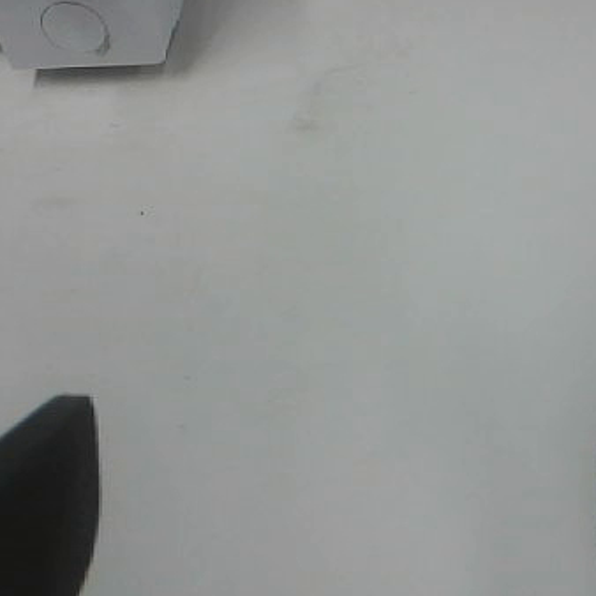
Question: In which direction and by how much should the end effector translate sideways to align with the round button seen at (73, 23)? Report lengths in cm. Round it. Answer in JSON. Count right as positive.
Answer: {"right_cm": -15}

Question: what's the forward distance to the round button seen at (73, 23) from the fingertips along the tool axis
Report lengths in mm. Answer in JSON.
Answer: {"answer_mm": 403}

